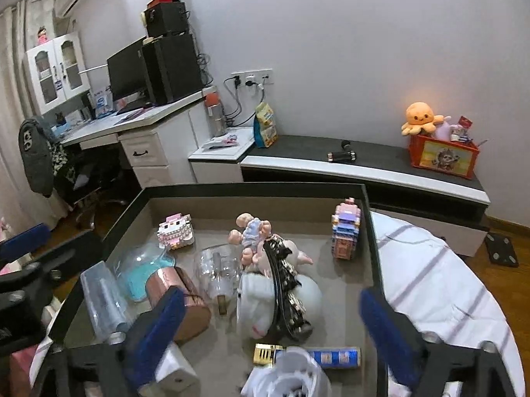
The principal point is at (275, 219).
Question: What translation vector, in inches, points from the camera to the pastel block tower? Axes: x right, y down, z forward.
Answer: (2.6, 0.2, 8.1)

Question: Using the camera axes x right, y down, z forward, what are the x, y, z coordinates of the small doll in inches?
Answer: (-0.7, 0.4, 8.9)

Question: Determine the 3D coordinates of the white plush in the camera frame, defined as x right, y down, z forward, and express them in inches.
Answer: (-0.4, 2.3, 6.2)

